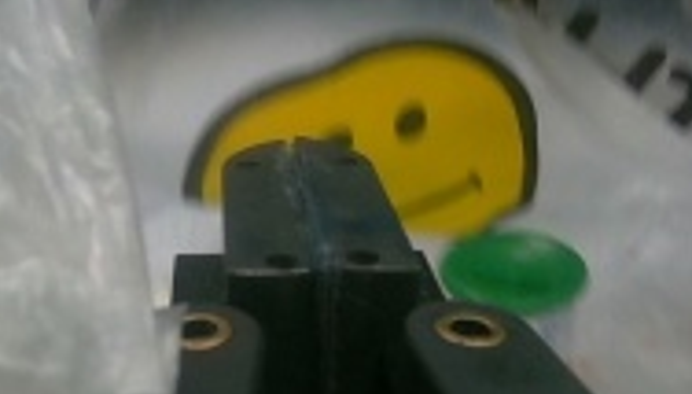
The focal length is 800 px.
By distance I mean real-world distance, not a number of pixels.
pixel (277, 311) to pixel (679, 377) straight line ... 21.6cm.
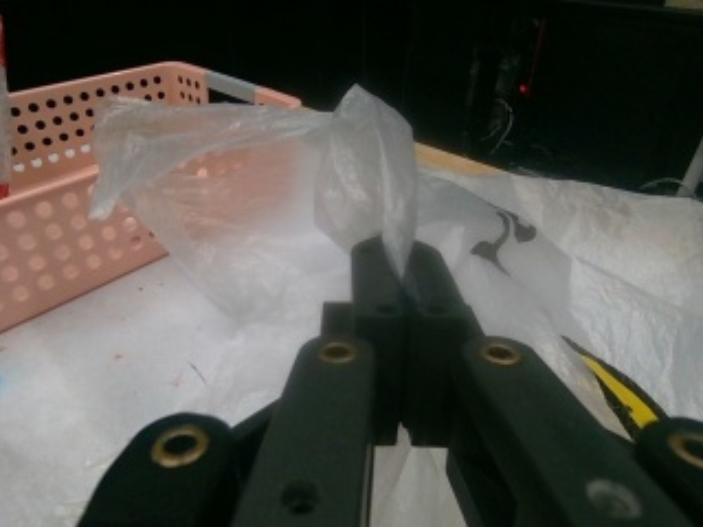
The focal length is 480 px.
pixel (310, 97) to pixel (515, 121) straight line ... 82.6cm.
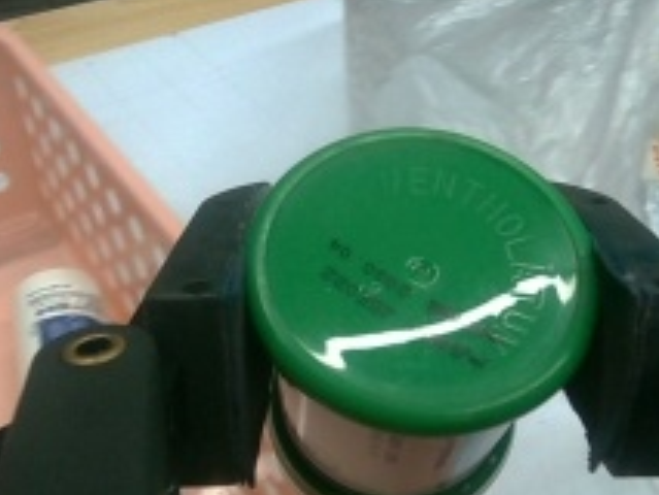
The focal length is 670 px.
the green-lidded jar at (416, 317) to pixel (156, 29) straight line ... 42.6cm.
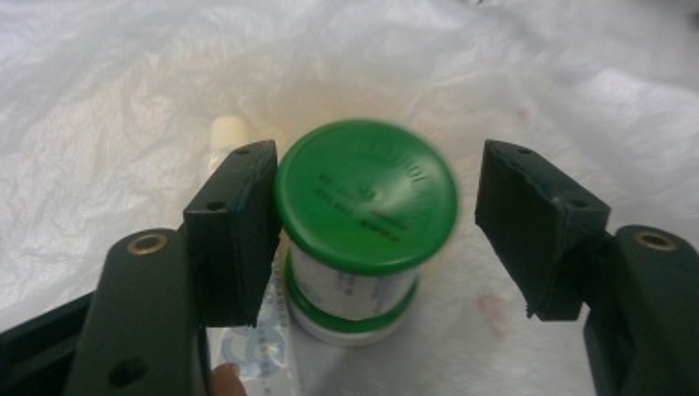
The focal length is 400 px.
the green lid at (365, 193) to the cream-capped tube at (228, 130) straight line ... 7.4cm.
